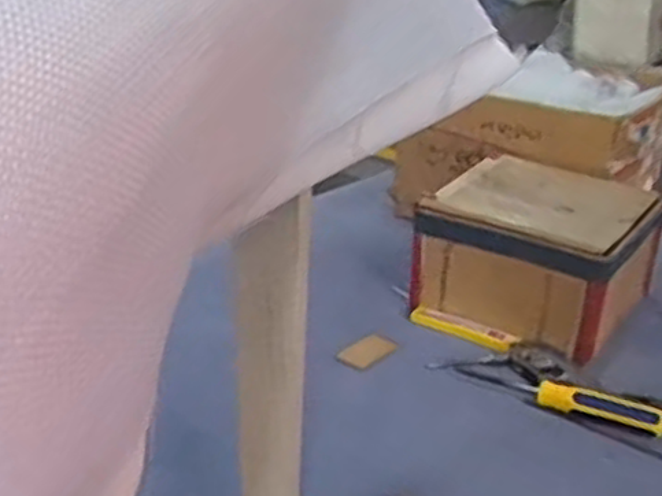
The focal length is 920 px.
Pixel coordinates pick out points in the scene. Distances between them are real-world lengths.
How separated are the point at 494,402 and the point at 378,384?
11.1 centimetres

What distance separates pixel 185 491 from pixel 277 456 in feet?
0.728

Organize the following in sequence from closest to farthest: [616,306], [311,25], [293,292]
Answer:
[311,25] → [293,292] → [616,306]

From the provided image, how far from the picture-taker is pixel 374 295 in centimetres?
105.1

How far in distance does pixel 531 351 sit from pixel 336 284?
8.78 inches

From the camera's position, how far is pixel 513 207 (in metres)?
1.009

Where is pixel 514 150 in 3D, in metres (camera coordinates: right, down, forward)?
(0.225, -0.120, 1.141)

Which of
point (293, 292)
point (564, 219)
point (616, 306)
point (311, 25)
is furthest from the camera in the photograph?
point (616, 306)

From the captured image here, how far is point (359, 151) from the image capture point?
0.449 metres

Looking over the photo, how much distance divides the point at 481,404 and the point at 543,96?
51.7 centimetres

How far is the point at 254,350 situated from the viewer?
542 millimetres

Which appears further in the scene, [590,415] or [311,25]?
[590,415]

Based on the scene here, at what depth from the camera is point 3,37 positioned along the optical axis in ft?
1.503

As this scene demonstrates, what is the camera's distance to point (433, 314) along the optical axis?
1.033 m

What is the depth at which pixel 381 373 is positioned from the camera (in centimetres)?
91.2

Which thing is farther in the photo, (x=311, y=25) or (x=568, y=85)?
(x=568, y=85)

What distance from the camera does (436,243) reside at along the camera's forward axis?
3.338 ft

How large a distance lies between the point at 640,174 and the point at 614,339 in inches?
10.93

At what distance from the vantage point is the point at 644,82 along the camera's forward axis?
1219mm

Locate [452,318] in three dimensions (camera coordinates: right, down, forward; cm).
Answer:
(13.4, 7.8, 102.0)

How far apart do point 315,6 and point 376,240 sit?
836 mm

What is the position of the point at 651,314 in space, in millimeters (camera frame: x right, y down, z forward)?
(363, 75, 1060)

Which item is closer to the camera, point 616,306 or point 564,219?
point 564,219
